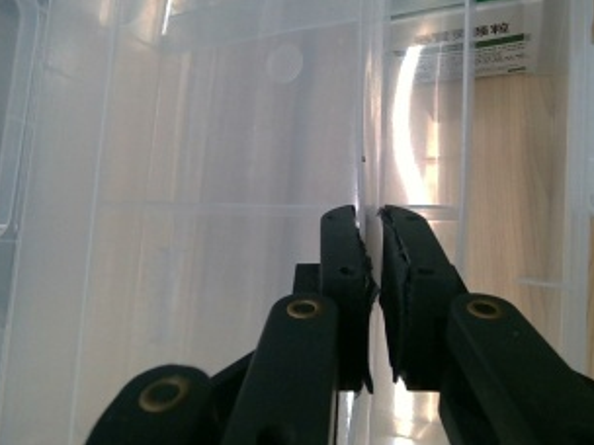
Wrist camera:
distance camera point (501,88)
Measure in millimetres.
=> 250 mm
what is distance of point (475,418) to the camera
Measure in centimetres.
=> 6.5 cm
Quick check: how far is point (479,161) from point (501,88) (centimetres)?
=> 4.6 cm
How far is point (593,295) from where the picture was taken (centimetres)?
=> 21.6 cm
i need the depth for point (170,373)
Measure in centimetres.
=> 6.1 cm
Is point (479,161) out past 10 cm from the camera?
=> Yes
